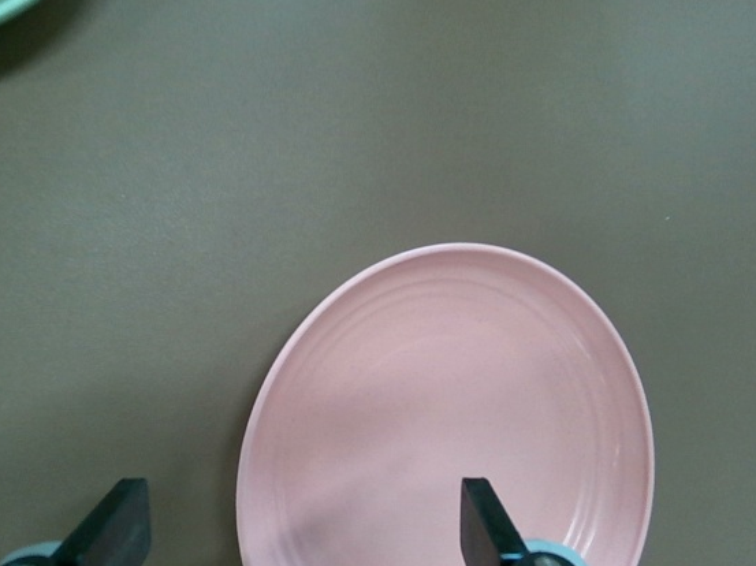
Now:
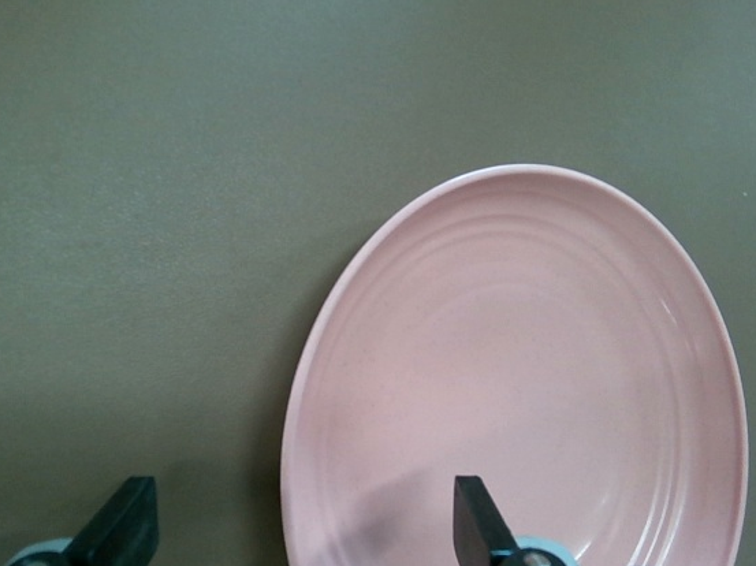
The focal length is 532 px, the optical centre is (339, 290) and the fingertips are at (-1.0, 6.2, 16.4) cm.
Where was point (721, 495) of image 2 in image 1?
[632, 496]
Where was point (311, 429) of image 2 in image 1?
[265, 449]
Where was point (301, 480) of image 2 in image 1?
[256, 485]
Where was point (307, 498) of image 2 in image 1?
[261, 499]
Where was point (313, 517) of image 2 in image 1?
[266, 514]
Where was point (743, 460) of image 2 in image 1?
[649, 467]
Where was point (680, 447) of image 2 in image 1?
[600, 457]
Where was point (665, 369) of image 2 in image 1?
[583, 390]
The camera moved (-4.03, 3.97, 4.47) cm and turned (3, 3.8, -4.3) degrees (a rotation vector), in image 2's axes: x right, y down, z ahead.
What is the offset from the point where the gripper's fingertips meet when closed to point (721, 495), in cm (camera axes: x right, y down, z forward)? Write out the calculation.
Same point in image 1: (632, 496)
Lens distortion: small
Corrected for the turn = (632, 496) rotated by (-3, -3.8, 4.3) degrees = (577, 541)
Parallax in x = 577 − 721 = -144 px
Pixels from centre = 577 − 339 = 238 px
Depth = (focal length × move right − pixels from centre × move ahead) ÷ parallax = (532 × (-4.03) − 238 × 4.47) ÷ (-144) = (-2143.96 − 1063.86) ÷ (-144) = -3207.82 ÷ (-144) = 22.3 cm
Right of the camera ≈ 16.2 cm
Down from the camera ≈ 8.7 cm
Offset = (right, down, depth) − fingertips = (16.2, 8.7, 22.3) − (-1.0, 6.2, 16.4) = (17.2, 2.5, 5.9) cm
Between the fingers? no
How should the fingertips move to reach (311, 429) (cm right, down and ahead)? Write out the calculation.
Same point in image 1: (265, 449)
Lens distortion: small
Corrected for the turn = (265, 449) rotated by (-3, -3.8, 4.3) degrees = (214, 474)
Parallax in x = 214 − 311 = -97 px
Pixels from centre = 214 − 339 = -125 px
Depth = (focal length × move right − pixels from centre × move ahead) ÷ parallax = (532 × (-4.03) − (-125) × 4.47) ÷ (-97) = (-2143.96 − (-558.75)) ÷ (-97) = -1585.21 ÷ (-97) = 16.3 cm
Right of the camera = (x − centre x) × depth ÷ focal length = (311 − 339) × 16.3 ÷ 532 = -0.9 cm
Down from the camera = (y − centre y) × depth ÷ focal length = (429 − 290) × 16.3 ÷ 532 = 4.3 cm
Offset = (right, down, depth) − fingertips = (-0.9, 4.3, 16.3) − (-1.0, 6.2, 16.4) = (0.1, -1.9, -0.1) cm
Between the fingers? no
